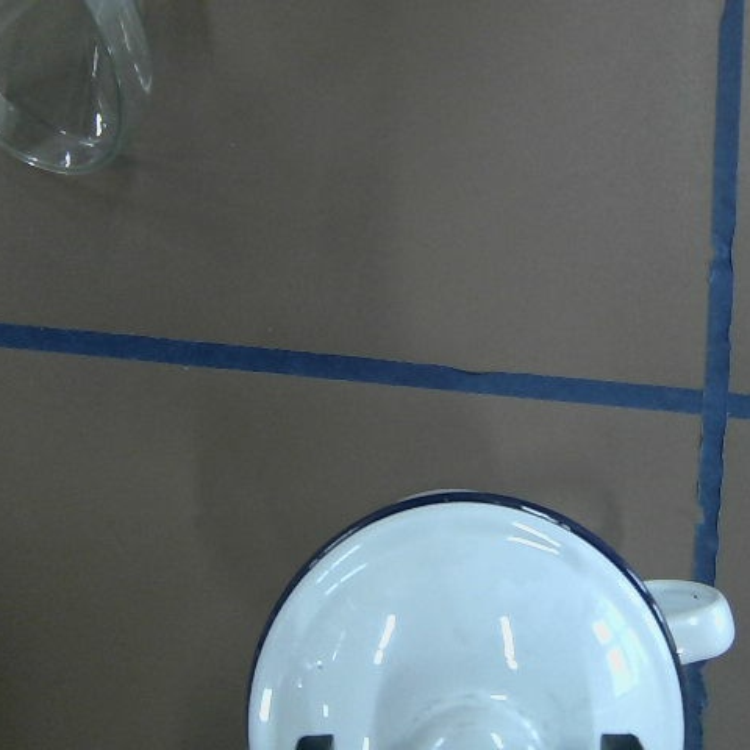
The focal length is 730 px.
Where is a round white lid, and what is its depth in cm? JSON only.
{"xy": [463, 627], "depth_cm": 19.3}
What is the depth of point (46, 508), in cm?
28.9
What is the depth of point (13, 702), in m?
0.284
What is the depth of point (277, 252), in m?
0.294
